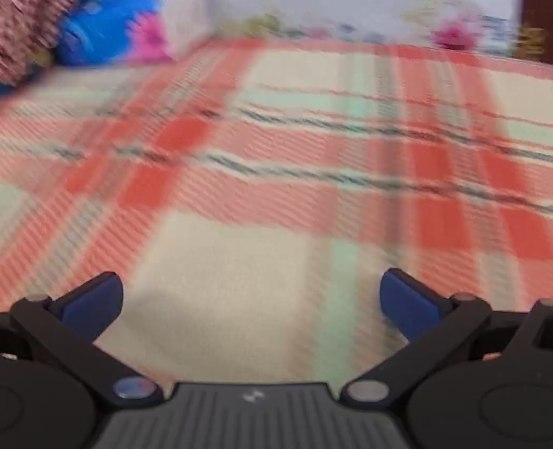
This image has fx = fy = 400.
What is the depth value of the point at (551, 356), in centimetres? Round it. 6 centimetres.
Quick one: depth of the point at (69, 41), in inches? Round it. 12 inches.
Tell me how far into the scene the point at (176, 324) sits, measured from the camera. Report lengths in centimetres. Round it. 14 centimetres.
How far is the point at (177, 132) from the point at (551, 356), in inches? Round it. 9 inches.
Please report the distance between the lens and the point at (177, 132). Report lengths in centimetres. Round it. 23 centimetres.
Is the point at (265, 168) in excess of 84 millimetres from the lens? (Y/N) Y.
